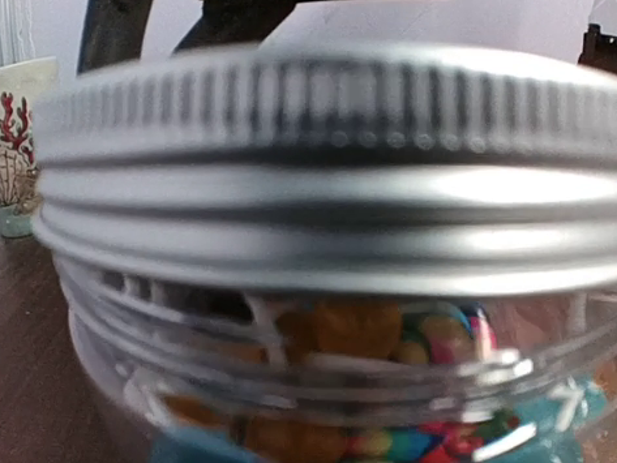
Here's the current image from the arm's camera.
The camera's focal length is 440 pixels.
whats closer to the camera the surface at column 337, row 12 or the surface at column 37, row 291
Answer:
the surface at column 37, row 291
whats closer to the camera the surface at column 249, row 1 or the surface at column 9, row 101
Answer:
the surface at column 249, row 1
whats closer to the camera the surface at column 98, row 454 or the surface at column 31, row 52
Answer:
the surface at column 98, row 454
